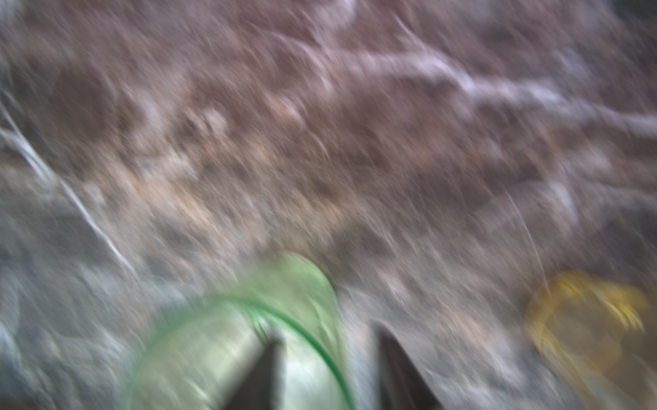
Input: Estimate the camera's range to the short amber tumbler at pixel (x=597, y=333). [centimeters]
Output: 11.6 cm
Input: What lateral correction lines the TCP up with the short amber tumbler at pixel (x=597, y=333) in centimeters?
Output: Right: 13.8 cm
